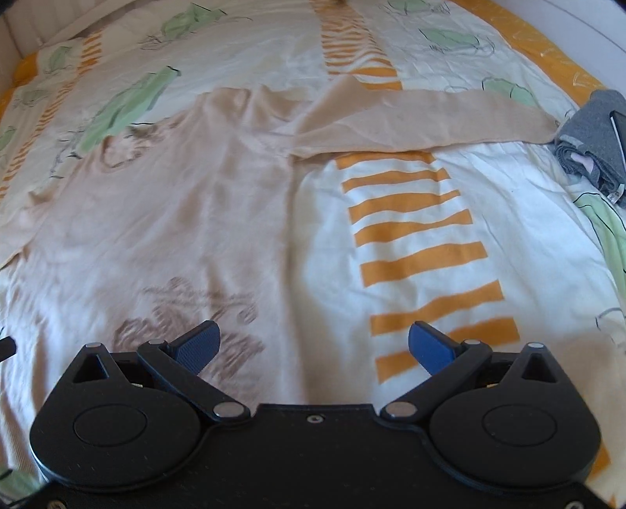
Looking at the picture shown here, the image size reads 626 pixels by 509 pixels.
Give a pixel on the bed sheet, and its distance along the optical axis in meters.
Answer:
(509, 219), 0.203 meters

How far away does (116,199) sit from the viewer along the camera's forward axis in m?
0.266

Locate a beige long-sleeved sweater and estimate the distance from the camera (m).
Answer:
[176,204], 0.249 m

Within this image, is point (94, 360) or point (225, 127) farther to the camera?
point (225, 127)

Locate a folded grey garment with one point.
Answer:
(591, 133)

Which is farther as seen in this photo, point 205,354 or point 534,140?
point 534,140

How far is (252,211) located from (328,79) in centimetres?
24.4

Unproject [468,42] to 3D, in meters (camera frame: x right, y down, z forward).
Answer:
(0.305, -0.429, 0.407)

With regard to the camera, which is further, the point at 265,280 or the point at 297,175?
the point at 297,175

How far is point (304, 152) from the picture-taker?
258 millimetres

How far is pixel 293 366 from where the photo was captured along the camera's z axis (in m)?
0.170

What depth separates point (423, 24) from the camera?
1.553 feet

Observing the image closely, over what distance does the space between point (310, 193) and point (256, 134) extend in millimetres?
104

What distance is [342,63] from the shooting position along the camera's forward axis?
1.218 ft

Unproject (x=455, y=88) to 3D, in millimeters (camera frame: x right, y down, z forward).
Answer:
(184, -221, 307)

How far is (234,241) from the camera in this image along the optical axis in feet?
0.724

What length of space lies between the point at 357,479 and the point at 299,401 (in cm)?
13.0

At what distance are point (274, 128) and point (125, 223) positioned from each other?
185mm

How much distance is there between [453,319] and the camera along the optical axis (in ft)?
0.558

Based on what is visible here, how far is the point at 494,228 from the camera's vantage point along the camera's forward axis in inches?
7.91
